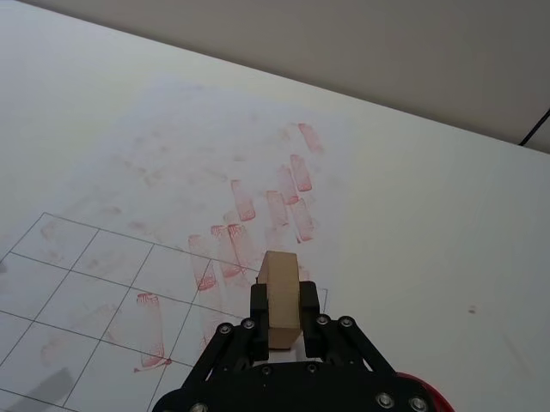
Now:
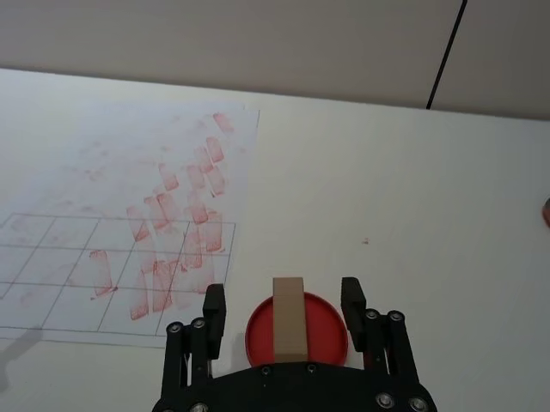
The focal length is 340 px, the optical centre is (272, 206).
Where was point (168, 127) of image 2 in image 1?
[243, 130]
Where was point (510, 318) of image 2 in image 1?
out of view
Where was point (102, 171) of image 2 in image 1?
[160, 175]
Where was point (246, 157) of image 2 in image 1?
[339, 193]
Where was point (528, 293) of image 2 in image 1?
out of view
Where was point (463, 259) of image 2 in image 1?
out of view
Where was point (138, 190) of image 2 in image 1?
[204, 212]
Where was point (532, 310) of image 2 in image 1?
out of view
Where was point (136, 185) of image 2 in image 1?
[201, 205]
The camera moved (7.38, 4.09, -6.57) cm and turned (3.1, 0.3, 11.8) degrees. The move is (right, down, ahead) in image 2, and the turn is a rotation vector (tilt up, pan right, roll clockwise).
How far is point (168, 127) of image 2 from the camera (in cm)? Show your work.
Match in image 1: (243, 130)
Lens distortion: small
Without the rotation = (243, 130) rotated by (-3.1, -0.3, -11.8) degrees = (229, 157)
Shift in x = 229 - 168 = 61 px
Pixels from centre = 229 - 272 = -43 px
Depth = (focal length · move right - pixels from centre · move ahead) / shift = (340 · 7.38 - (-43) · (-6.57)) / 61 = (2509.2 - 282.51) / 61 = 2226.69 / 61 = 36.5 cm
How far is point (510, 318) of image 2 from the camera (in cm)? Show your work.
Match in image 1: out of view, so can't triangulate
Depth ≈ 21.9 cm
